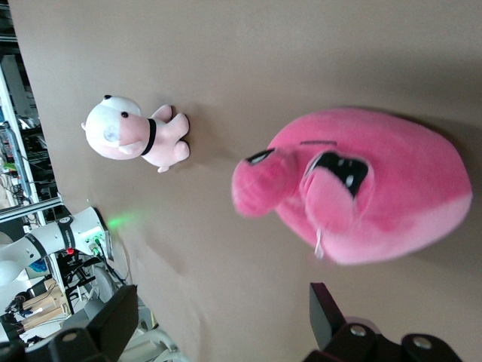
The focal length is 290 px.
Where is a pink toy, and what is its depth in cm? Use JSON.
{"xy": [370, 186], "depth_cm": 20.7}
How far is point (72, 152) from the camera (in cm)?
124.0
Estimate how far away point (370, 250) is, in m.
0.229
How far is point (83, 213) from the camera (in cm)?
117.3
